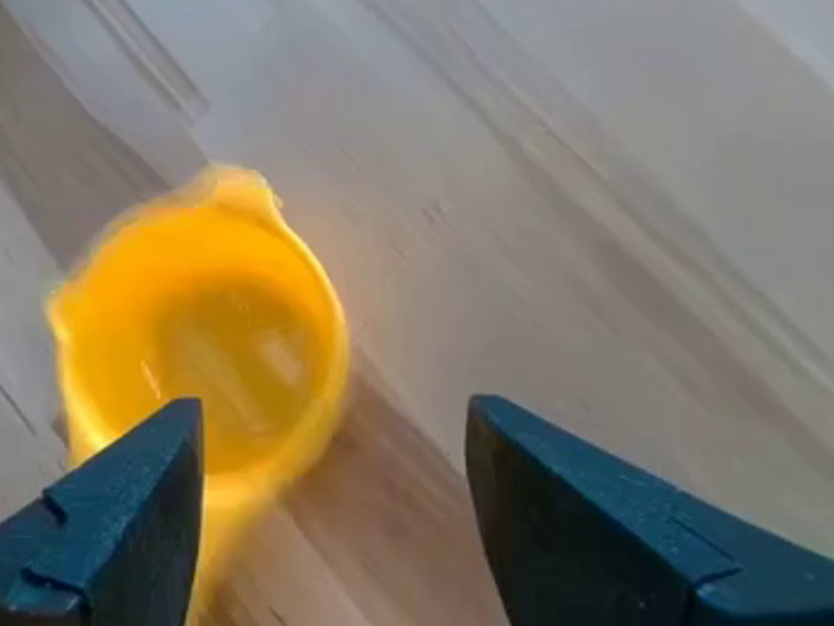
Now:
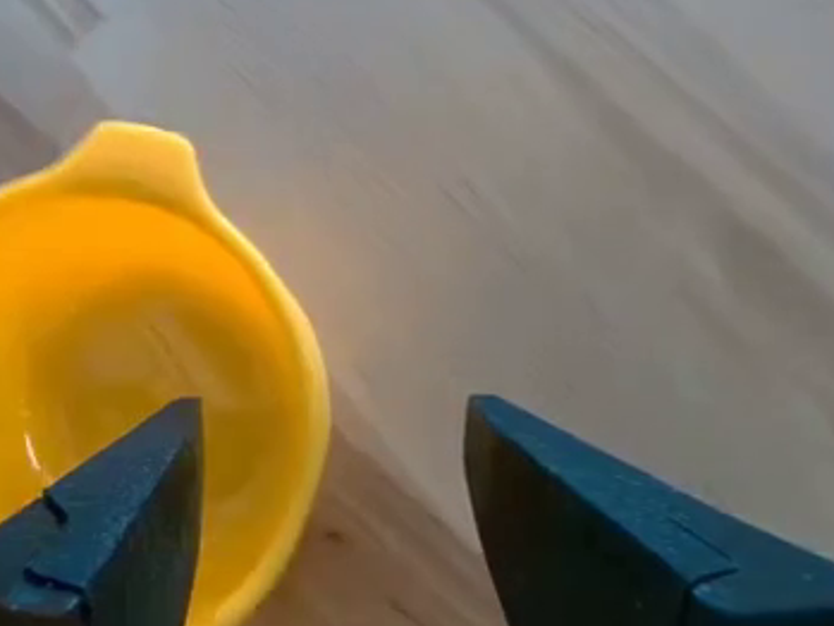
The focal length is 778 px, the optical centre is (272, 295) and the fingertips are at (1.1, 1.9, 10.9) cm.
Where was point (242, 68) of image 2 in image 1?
[293, 128]
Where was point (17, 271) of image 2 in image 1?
[153, 262]
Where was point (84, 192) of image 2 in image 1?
[203, 211]
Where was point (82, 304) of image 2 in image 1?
[195, 290]
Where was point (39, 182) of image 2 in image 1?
[177, 205]
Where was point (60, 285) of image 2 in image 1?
[177, 273]
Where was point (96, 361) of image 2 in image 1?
[198, 330]
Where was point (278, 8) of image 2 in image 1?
[316, 87]
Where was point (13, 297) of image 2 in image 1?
[152, 282]
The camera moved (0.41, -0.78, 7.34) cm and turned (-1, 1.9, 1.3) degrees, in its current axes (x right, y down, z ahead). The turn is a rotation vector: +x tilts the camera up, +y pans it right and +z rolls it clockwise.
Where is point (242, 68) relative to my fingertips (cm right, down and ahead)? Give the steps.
Match in image 1: (293, 128)
Lens distortion: small
With the camera's turn undone = (293, 128) rotated by (1, -1.9, -1.3) degrees = (263, 114)
Parallax in y = 114 - 68 = 46 px
Pixels from centre = 114 - 295 = -181 px
Depth = (focal length * move down - pixels from centre * move ahead) / parallax = (778 * (-0.78) - (-181) * 7.34) / 46 = (-606.84 - (-1328.54)) / 46 = 721.7 / 46 = 15.7 cm
Right of the camera = (x - centre x) * depth / focal length = (242 - 272) * 15.7 / 778 = -0.6 cm
Down from the camera = (y - centre y) * depth / focal length = (68 - 295) * 15.7 / 778 = -4.6 cm
Offset = (right, down, depth) - fingertips = (-0.6, -4.6, 15.7) - (1.1, 1.9, 10.9) = (-1.7, -6.5, 4.8) cm
Is that point where the fingertips would close? no
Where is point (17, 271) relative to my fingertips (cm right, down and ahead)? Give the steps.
Match in image 1: (153, 262)
Lens distortion: small
With the camera's turn undone = (153, 262) rotated by (1, -1.9, -1.3) degrees = (125, 251)
Parallax in x = 125 - 17 = 108 px
Pixels from centre = 125 - 272 = -147 px
Depth = (focal length * move right - pixels from centre * move ahead) / parallax = (778 * 0.41 - (-147) * 7.34) / 108 = (318.98 - (-1078.98)) / 108 = 1397.96 / 108 = 12.9 cm
Right of the camera = (x - centre x) * depth / focal length = (17 - 272) * 12.9 / 778 = -4.2 cm
Down from the camera = (y - centre y) * depth / focal length = (271 - 295) * 12.9 / 778 = -0.4 cm
Offset = (right, down, depth) - fingertips = (-4.2, -0.4, 12.9) - (1.1, 1.9, 10.9) = (-5.3, -2.3, 2.0) cm
Is that point where the fingertips would close? no
